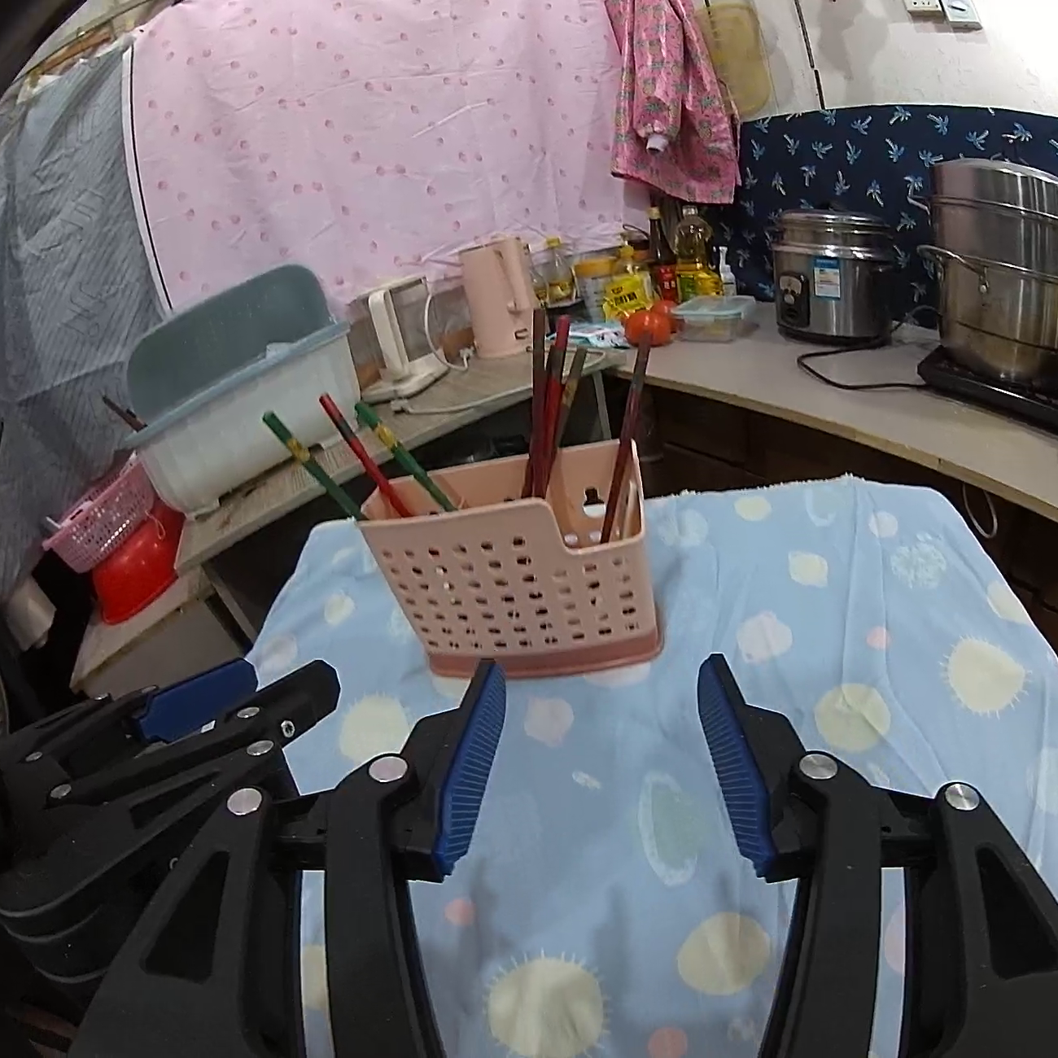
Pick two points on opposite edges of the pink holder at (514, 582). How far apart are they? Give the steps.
Actual size ≈ 15.9 cm
Opposite edges: (493, 461), (529, 677)
Size in pixels = √((529 − 493)² + (677 − 461)²) = 219 px
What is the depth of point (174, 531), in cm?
64.6
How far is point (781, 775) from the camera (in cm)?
7.6
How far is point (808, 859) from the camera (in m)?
0.063
